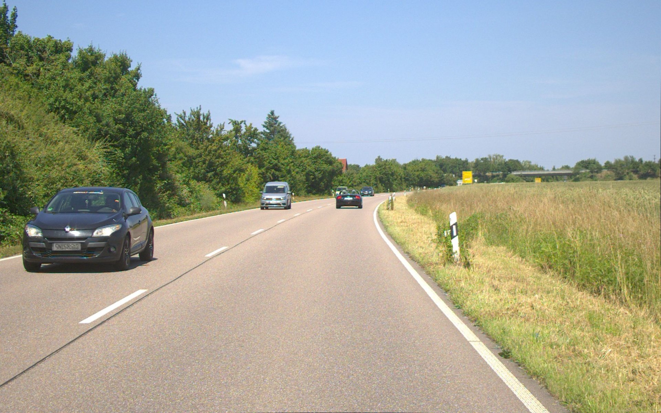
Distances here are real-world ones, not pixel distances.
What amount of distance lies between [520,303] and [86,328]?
4.99 meters

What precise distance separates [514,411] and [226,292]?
8.77 metres

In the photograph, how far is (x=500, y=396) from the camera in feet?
27.7

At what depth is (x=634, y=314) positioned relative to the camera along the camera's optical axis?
1411 centimetres

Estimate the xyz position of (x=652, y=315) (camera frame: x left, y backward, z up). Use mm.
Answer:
(-3779, -13766, -1312)

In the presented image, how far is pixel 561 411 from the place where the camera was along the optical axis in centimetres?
798

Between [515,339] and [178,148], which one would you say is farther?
[178,148]

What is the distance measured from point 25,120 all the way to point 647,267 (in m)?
30.4

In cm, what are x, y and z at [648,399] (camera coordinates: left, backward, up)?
(-211, -779, -130)

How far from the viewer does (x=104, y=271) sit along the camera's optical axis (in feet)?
65.5

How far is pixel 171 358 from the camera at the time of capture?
1026 cm

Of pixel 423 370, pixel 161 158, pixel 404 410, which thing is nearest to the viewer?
pixel 404 410

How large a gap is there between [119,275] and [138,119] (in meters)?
35.5

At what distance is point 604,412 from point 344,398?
74.4 inches

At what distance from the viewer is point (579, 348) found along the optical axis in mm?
10303

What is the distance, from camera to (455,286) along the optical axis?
1685 centimetres

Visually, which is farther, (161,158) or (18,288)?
(161,158)

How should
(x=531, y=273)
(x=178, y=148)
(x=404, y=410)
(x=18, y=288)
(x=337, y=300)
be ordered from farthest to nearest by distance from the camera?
(x=178, y=148) → (x=531, y=273) → (x=18, y=288) → (x=337, y=300) → (x=404, y=410)

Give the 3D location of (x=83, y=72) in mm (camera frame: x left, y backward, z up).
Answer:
(10899, -52446, 5726)

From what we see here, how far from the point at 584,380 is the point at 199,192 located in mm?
60759

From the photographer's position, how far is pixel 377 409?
26.4 feet

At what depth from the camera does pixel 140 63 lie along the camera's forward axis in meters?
58.5

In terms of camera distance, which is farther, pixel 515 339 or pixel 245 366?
pixel 515 339
